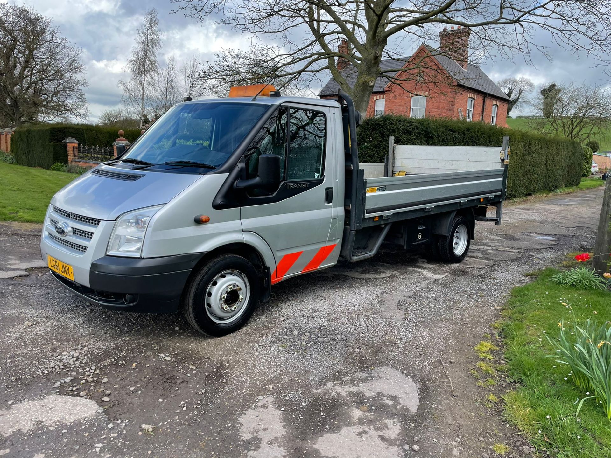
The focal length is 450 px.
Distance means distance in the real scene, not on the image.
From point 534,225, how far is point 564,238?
1.80m

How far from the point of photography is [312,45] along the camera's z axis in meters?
14.2

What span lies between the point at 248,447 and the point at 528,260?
6507 mm

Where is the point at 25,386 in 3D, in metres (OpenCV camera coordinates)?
(-2.05, 1.15, 3.27)

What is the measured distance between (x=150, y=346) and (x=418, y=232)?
4116 millimetres

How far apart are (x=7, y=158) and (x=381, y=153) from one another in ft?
83.1

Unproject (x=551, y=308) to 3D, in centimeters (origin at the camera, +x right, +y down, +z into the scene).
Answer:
(273, 88, 496)

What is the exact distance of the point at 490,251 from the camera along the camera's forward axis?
8312 millimetres

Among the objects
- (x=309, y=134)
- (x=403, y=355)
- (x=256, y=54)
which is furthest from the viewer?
(x=256, y=54)

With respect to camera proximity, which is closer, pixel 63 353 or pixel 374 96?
pixel 63 353

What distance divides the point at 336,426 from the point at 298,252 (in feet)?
6.98

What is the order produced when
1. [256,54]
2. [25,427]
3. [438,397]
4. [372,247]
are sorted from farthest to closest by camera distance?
1. [256,54]
2. [372,247]
3. [438,397]
4. [25,427]

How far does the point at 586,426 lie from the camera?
2.92 metres

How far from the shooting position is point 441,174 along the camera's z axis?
20.7ft

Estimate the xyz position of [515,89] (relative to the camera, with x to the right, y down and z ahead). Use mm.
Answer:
(26060, -17393, 55656)

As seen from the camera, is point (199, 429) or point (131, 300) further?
point (131, 300)

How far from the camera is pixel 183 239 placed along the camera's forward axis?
3.74 m

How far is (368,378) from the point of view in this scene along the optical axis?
11.8 feet

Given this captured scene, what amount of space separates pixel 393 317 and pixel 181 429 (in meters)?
2.70

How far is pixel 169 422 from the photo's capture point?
9.73 feet

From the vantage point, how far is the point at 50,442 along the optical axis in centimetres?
271

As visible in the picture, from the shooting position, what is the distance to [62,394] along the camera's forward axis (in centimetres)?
319

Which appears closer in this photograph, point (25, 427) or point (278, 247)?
point (25, 427)
